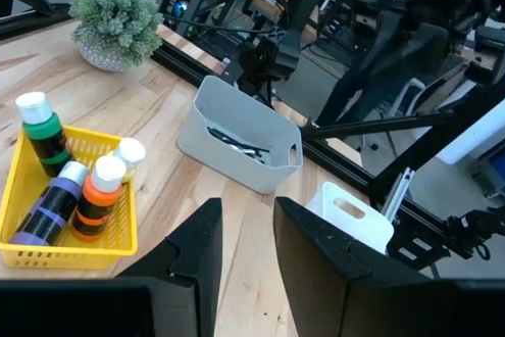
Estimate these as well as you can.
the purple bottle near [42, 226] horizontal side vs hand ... left
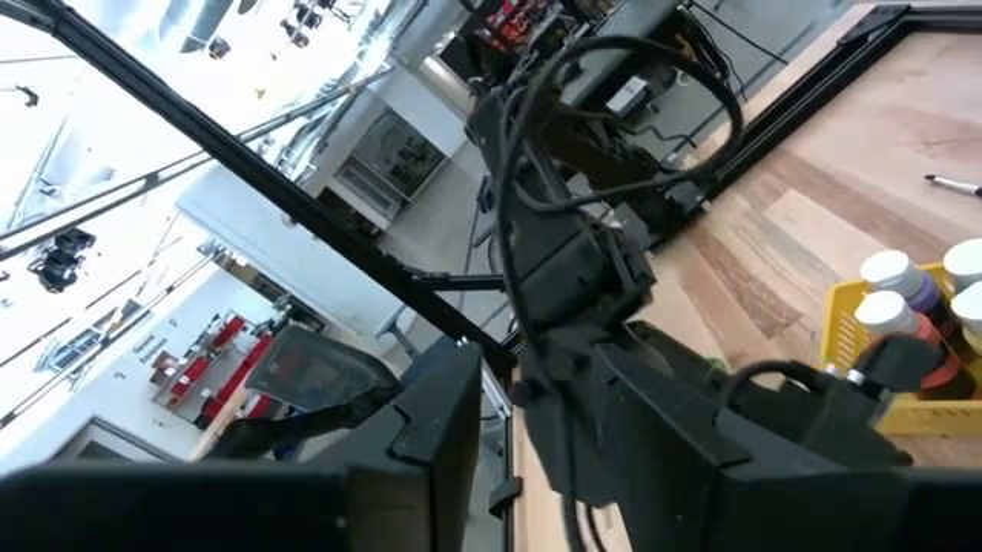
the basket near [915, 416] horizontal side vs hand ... right
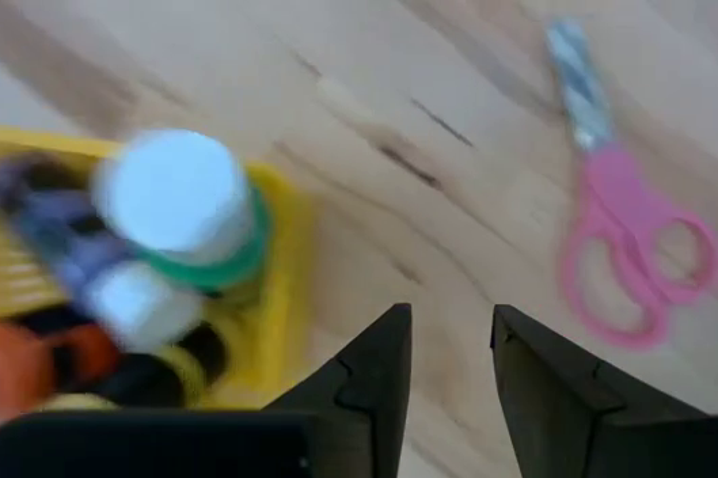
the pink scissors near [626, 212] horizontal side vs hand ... right
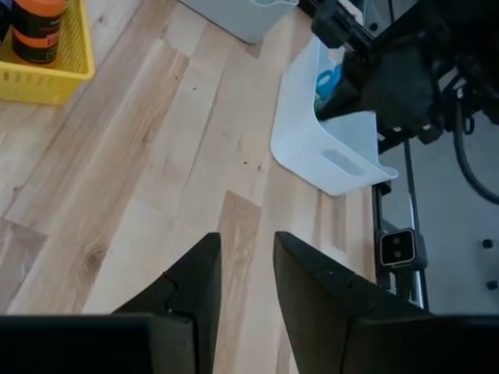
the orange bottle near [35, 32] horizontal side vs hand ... left
